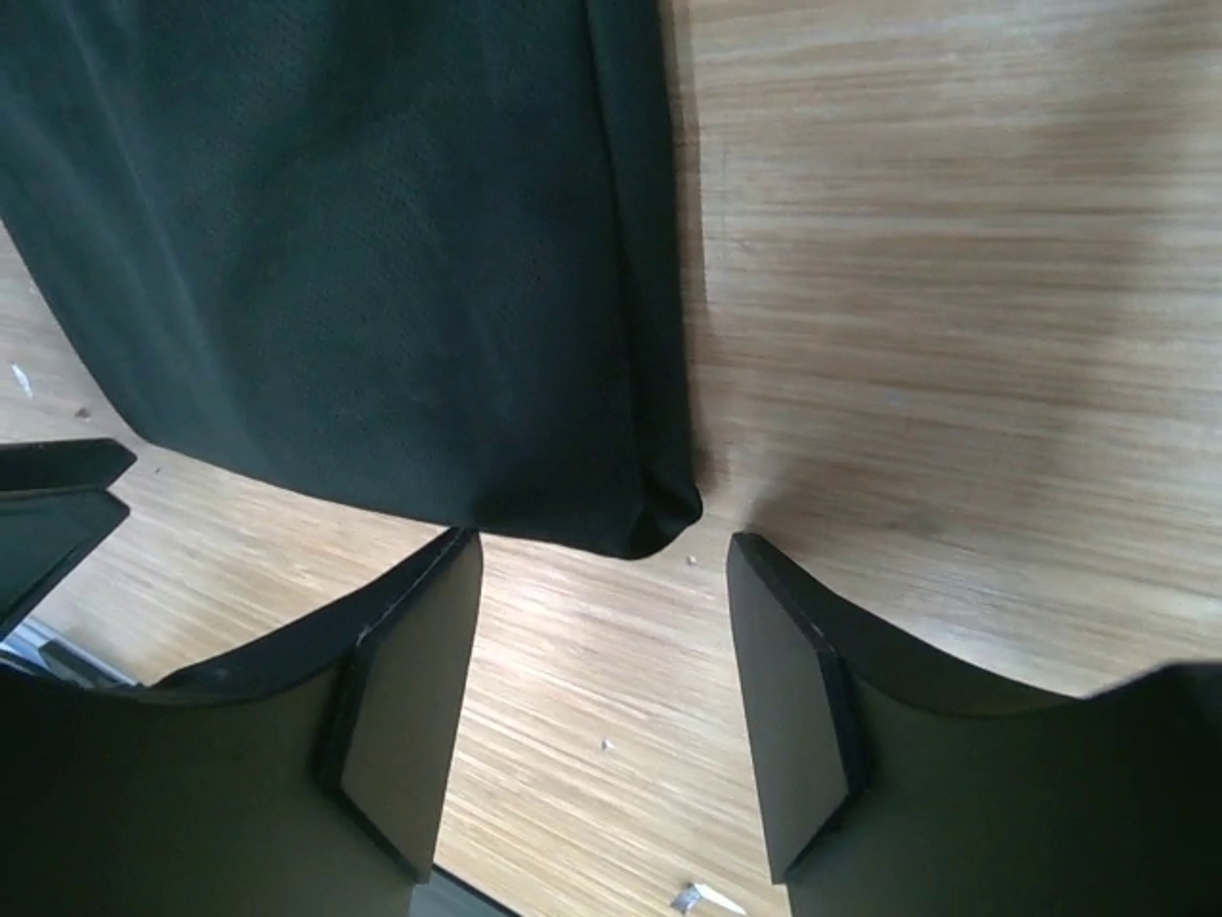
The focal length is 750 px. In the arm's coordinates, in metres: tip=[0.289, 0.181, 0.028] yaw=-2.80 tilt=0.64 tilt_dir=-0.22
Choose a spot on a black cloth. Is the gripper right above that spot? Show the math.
Black cloth: pixel (350, 243)
Spot straight below the gripper: (599, 547)
Error right in the picture: about -0.050 m
Error up in the picture: about 0.055 m
Picture right, in the arm's axes = (cos(yaw), sin(yaw)) = (cos(-2.80), sin(-2.80)) = (-0.942, -0.335)
Picture up, in the arm's axes = (-sin(yaw), cos(yaw)) = (0.335, -0.942)
Move = error right * picture right + error up * picture up = -0.050 * (-0.942, -0.335) + 0.055 * (0.335, -0.942) = (0.066, -0.035) m
Goal = tip + move = (0.289, 0.181) + (0.066, -0.035) = (0.355, 0.146) m
Length of the move = sqrt(0.066^2 + (-0.035)^2) = 0.075 m
Lined up (within 0.02 m)? 0.075 >= 0.02, so no
